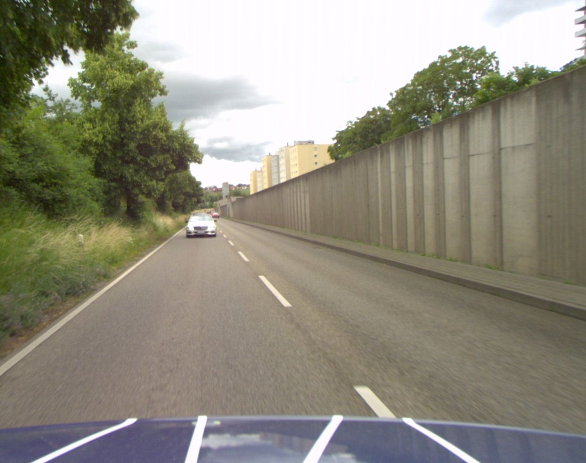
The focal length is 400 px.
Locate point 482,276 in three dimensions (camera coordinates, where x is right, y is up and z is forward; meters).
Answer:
(3.67, -0.90, 9.29)

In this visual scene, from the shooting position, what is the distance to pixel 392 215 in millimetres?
13168

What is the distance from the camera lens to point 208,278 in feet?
32.2

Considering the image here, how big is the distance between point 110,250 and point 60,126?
848 centimetres

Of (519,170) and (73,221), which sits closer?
(519,170)

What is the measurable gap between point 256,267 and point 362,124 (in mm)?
77057

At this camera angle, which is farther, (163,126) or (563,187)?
(163,126)

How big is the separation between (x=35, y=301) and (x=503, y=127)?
9.13 metres

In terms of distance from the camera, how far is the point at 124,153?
20.8m

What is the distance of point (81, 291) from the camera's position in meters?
7.21

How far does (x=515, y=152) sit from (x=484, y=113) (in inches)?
44.6

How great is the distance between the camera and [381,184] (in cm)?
1368

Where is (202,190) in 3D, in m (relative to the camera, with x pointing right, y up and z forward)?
(-14.78, 6.50, 61.63)

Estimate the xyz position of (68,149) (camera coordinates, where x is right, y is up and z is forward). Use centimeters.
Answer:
(-924, 338, 1473)

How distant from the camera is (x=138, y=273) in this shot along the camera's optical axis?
1054 cm

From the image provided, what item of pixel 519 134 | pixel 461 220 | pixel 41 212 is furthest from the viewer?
pixel 41 212

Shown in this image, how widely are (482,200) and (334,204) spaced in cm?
938

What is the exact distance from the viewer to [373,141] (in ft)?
258

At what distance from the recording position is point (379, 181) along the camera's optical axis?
45.6 ft

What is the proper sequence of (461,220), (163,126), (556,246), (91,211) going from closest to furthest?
(556,246), (461,220), (91,211), (163,126)

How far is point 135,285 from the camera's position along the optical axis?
8824mm

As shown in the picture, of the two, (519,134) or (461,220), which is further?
(461,220)

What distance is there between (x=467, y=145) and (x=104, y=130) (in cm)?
1686
